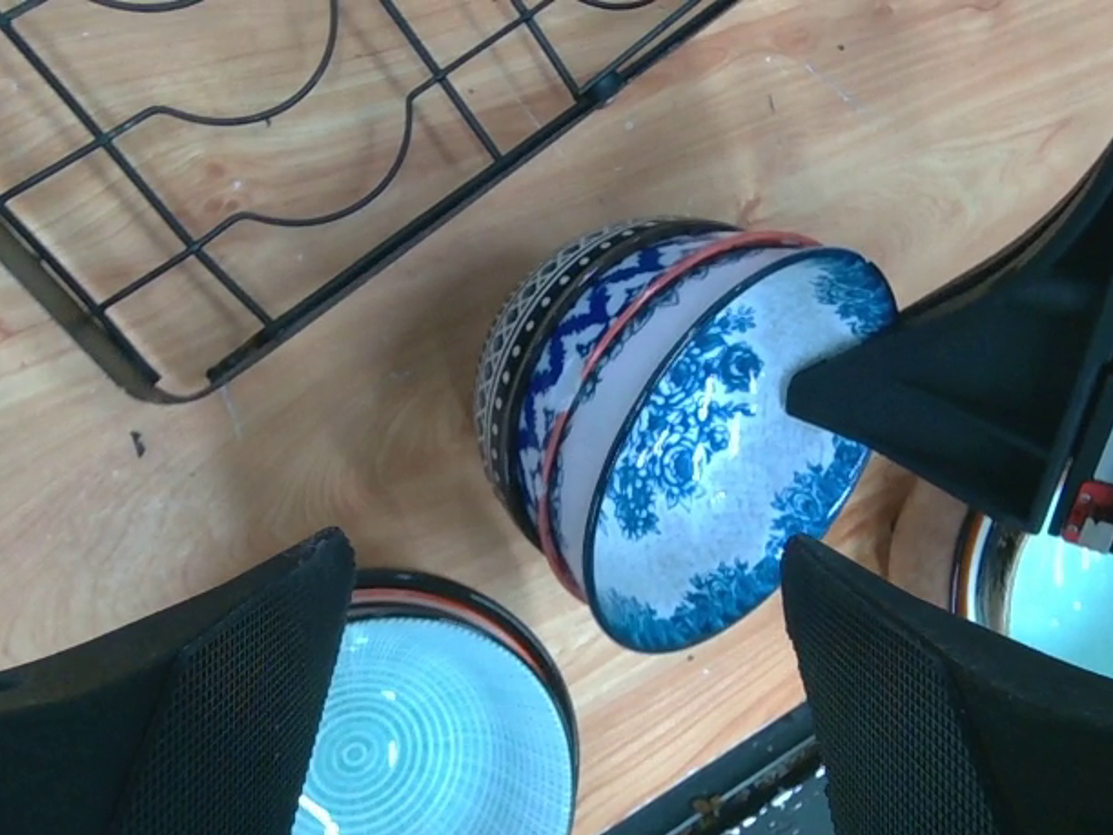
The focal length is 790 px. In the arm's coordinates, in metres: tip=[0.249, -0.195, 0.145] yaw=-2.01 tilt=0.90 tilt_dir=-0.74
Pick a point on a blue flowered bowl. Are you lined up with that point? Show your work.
Blue flowered bowl: pixel (727, 478)
Going straight down, the gripper lands at: (429, 484)
Gap right in the picture ≈ 0.078 m
Gap up in the picture ≈ 0.007 m
Picture right, in the arm's axes = (cos(yaw), sin(yaw)) = (cos(-2.01), sin(-2.01)) = (-0.425, -0.905)
Picture up, in the arm's axes = (-sin(yaw), cos(yaw)) = (0.905, -0.425)
Move = gap right * picture right + gap up * picture up = 0.078 * (-0.425, -0.905) + 0.007 * (0.905, -0.425) = (-0.027, -0.074) m
Goal = tip + move = (0.249, -0.195) + (-0.027, -0.074) = (0.222, -0.269) m
Distance to move = sqrt((-0.027)^2 + (-0.074)^2) = 0.079 m
Lined up (within 0.02 m)? 0.079 >= 0.02, so no
